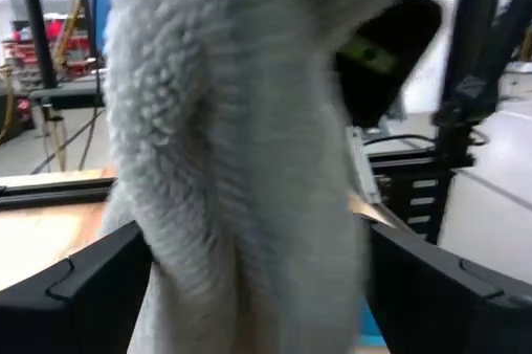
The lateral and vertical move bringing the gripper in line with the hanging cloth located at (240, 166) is 0.6 centimeters left and 2.9 centimeters up.
